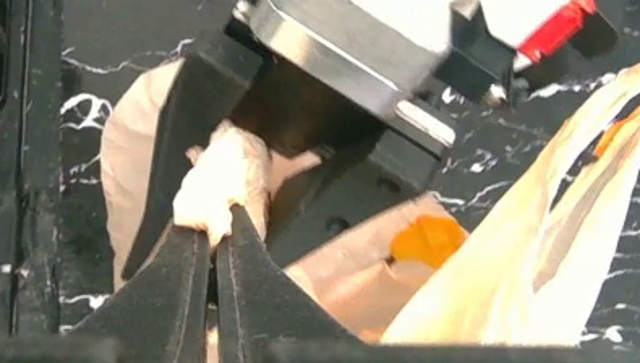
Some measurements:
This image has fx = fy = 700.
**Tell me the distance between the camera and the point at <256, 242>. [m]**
0.119

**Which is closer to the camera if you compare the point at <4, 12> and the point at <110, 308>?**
point at <110, 308>

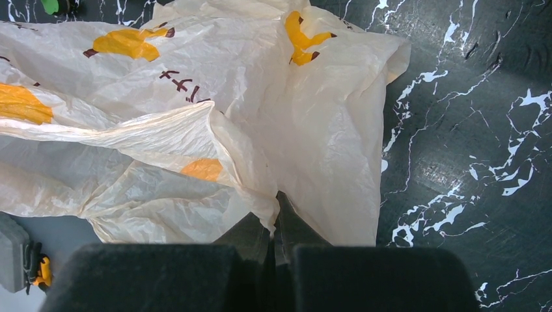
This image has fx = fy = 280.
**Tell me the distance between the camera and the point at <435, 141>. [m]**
0.274

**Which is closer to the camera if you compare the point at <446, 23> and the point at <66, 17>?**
point at <446, 23>

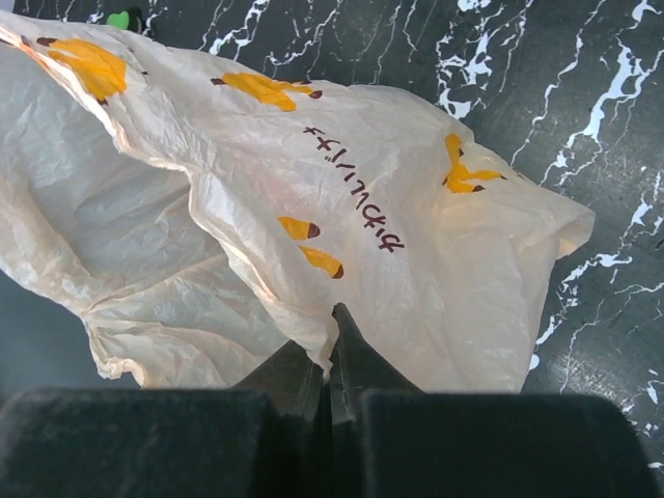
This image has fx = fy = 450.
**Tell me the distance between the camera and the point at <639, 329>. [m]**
0.323

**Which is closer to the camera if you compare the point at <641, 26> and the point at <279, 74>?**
point at <641, 26>

